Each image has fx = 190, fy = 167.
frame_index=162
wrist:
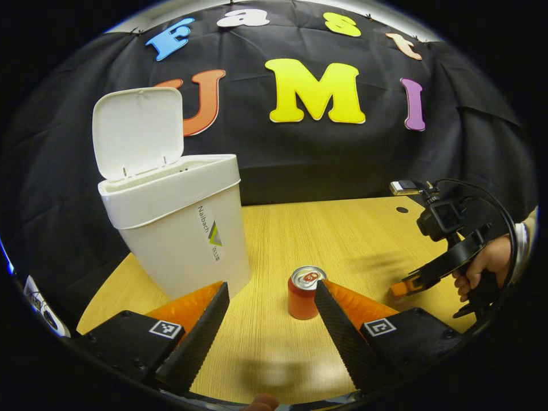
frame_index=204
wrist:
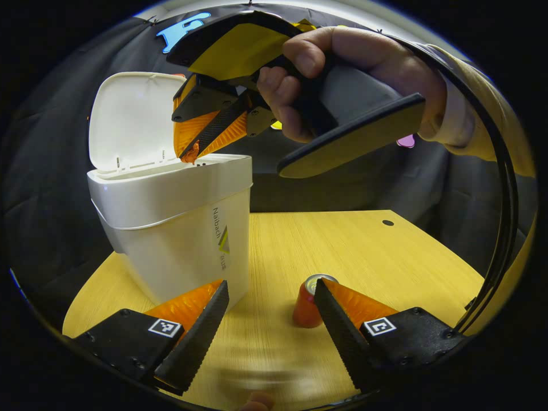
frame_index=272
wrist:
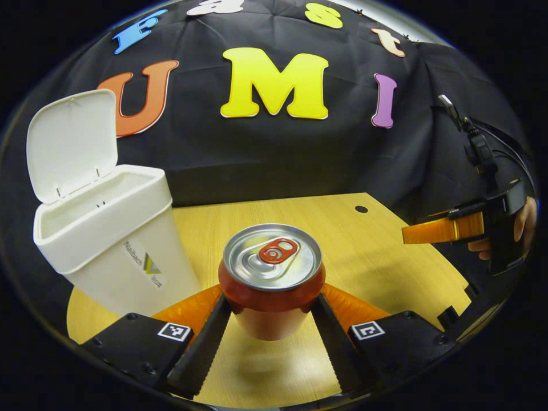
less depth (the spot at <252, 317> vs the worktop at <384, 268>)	The spot at <252, 317>.
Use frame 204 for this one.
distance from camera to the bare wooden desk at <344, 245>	507 mm.
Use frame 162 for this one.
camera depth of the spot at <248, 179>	641 mm.
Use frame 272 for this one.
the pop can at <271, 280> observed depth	91 mm.
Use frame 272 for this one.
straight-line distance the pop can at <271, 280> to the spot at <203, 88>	579 mm.
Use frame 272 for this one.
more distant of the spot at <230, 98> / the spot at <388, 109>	The spot at <388, 109>.
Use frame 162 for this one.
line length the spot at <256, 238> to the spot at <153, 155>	371 mm.
